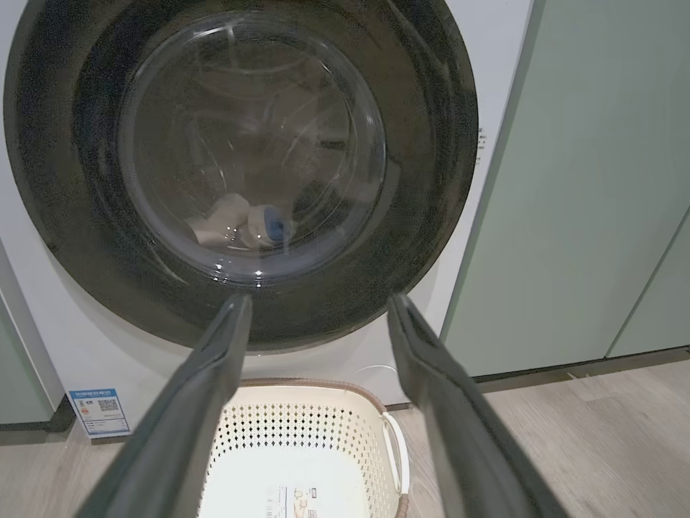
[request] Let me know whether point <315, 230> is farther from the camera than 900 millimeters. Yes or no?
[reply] no
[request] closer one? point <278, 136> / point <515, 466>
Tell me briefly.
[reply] I'd say point <515, 466>.
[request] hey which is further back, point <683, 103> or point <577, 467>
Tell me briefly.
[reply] That's point <577, 467>.
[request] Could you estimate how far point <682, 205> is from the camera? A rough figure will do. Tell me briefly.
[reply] Roughly 619 millimeters from the viewpoint.
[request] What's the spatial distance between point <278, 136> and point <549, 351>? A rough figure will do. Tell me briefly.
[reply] It's about 675 millimeters.
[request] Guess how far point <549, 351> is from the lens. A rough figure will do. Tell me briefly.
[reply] 735 millimeters.
